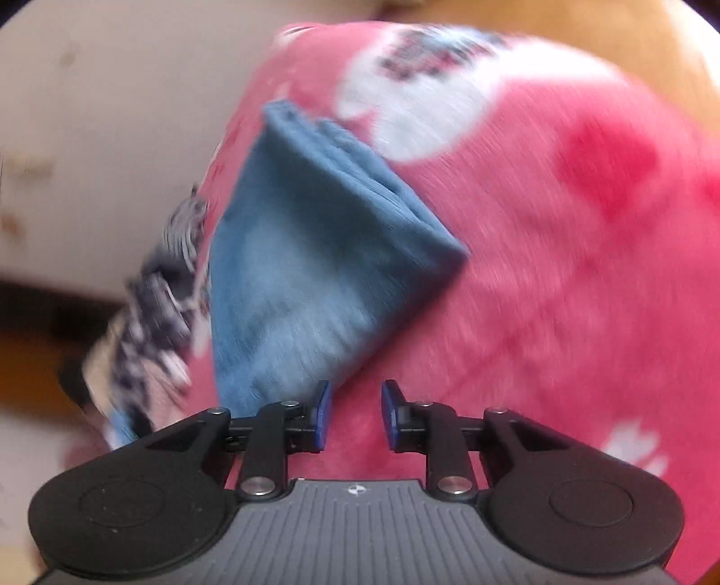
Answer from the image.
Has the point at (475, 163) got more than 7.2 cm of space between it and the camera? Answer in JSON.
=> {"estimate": true}
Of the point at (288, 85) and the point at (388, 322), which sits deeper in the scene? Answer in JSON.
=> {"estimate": "point at (288, 85)"}
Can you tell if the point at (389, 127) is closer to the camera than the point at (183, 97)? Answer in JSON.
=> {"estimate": true}
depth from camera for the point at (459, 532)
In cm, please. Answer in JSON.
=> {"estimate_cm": 4.3}
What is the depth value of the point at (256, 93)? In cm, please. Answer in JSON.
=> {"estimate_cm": 59.1}
